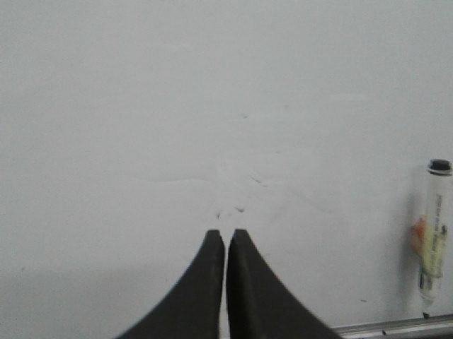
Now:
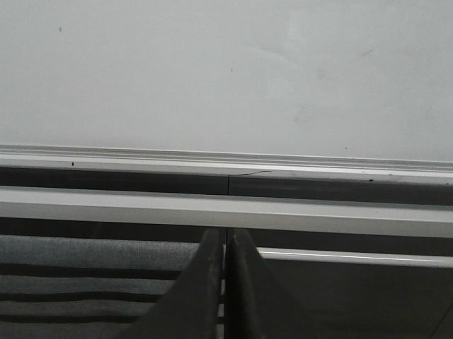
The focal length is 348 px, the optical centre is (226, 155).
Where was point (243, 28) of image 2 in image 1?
[173, 253]
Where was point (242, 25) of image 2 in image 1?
[172, 251]
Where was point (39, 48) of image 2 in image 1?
[1, 290]
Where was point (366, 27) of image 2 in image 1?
[263, 241]
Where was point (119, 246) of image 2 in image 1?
out of view
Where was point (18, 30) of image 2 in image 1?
out of view
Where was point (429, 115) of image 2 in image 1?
[326, 293]
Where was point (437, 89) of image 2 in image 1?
[325, 274]
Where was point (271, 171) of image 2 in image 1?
out of view
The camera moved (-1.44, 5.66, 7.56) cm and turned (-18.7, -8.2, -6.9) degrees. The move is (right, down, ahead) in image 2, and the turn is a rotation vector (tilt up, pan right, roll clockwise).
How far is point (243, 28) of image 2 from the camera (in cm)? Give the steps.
Match in image 1: (173, 253)
Lens distortion: small
With the camera's turn undone = (173, 253) rotated by (18.7, 8.2, 6.9) degrees = (220, 133)
Shift in y = 133 - 28 = 105 px
Pixels from centre = 133 - 155 = -22 px
Depth = (focal length * move down - pixels from centre * move ahead) / shift = (348 * 5.66 - (-22) * 7.56) / 105 = (1969.68 - (-166.32)) / 105 = 2136 / 105 = 20.3 cm
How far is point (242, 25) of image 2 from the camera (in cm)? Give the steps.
Match in image 1: (172, 251)
Lens distortion: small
With the camera's turn undone = (172, 251) rotated by (18.7, 8.2, 6.9) degrees = (220, 131)
Shift in y = 131 - 25 = 106 px
Pixels from centre = 131 - 155 = -24 px
Depth = (focal length * move down - pixels from centre * move ahead) / shift = (348 * 5.66 - (-24) * 7.56) / 106 = (1969.68 - (-181.44)) / 106 = 2151.12 / 106 = 20.3 cm
